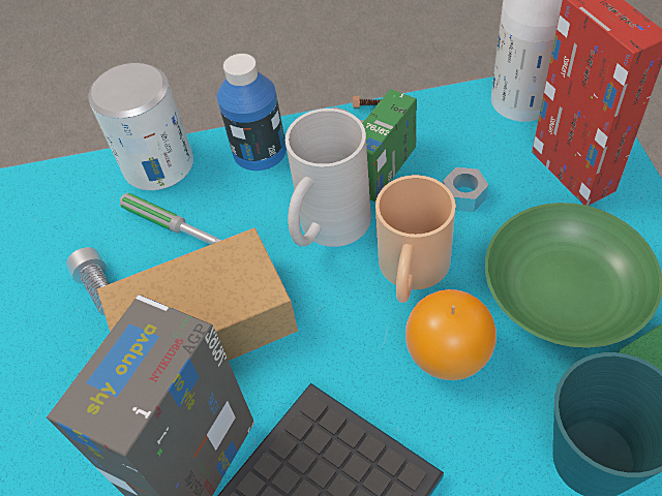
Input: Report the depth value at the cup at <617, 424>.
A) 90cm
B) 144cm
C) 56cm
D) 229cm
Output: C
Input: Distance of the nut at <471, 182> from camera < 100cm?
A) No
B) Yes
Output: B
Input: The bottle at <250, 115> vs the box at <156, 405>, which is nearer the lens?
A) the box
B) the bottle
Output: A
